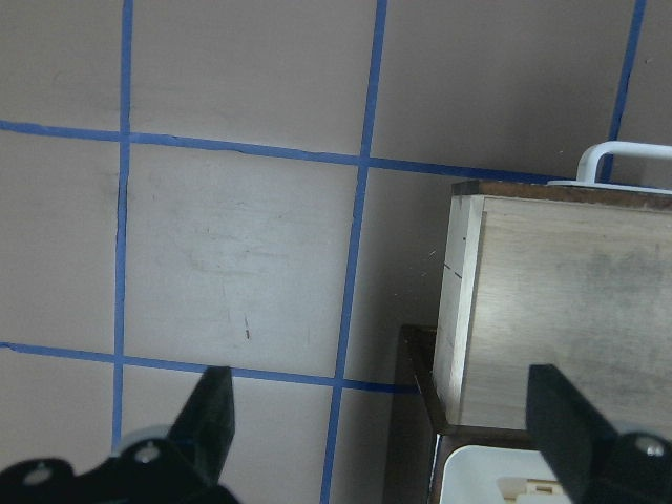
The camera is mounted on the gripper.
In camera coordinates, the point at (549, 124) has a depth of 18.8 inches.
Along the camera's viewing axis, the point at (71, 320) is 20.6 inches out.
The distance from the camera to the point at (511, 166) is 19.1 inches.
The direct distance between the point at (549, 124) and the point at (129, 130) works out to 16.3 inches.
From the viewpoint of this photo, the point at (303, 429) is 21.3 inches away.
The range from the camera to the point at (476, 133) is 18.9 inches.
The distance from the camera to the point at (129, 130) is 19.1 inches.
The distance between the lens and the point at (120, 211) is 19.7 inches.
